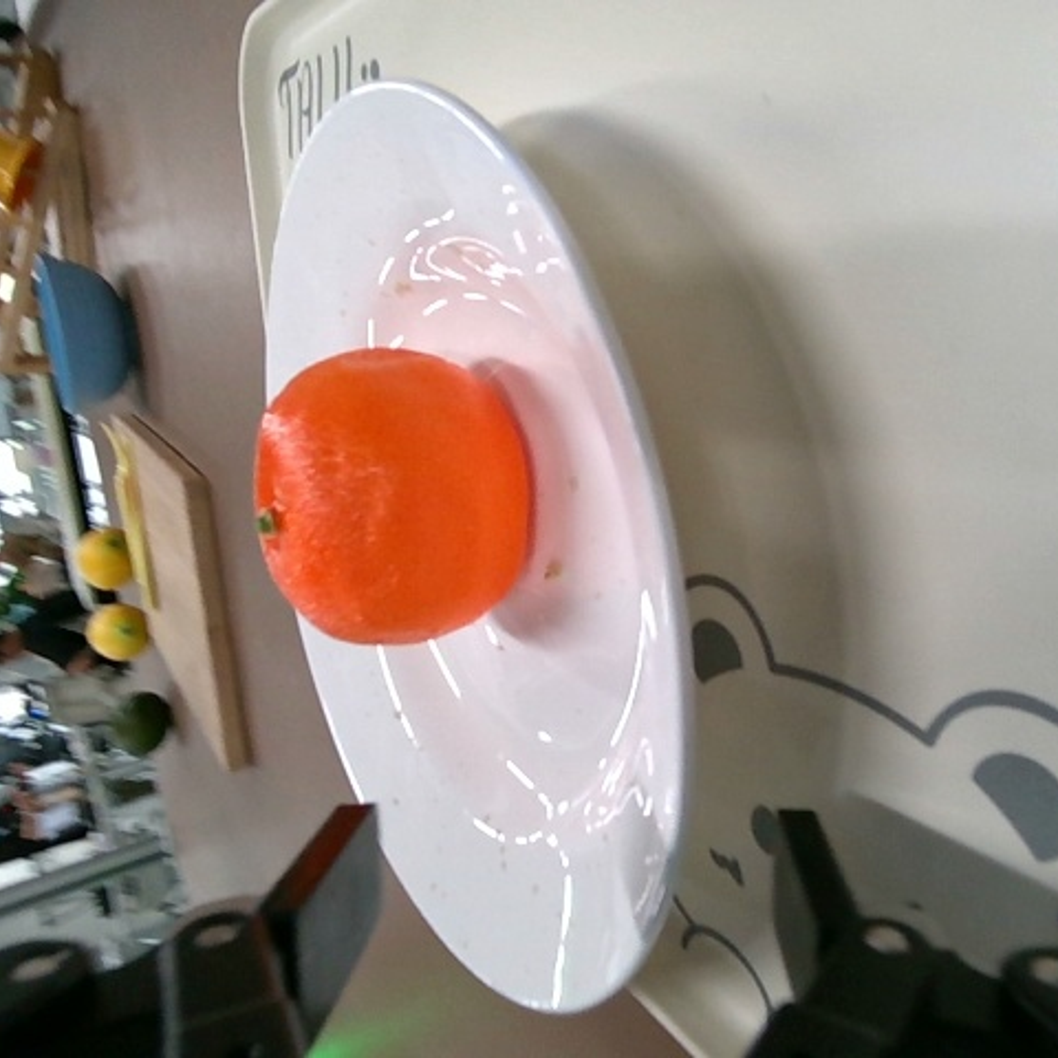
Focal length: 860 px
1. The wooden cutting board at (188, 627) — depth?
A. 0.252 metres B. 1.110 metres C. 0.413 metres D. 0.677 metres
D. 0.677 metres
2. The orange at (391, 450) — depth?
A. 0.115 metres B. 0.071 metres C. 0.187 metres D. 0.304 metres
C. 0.187 metres
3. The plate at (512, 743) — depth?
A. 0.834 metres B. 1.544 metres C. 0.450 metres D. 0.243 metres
D. 0.243 metres
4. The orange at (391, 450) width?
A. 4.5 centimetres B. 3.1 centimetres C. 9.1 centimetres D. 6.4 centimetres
D. 6.4 centimetres
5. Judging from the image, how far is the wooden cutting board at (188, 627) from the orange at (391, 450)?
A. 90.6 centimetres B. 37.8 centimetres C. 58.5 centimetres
C. 58.5 centimetres
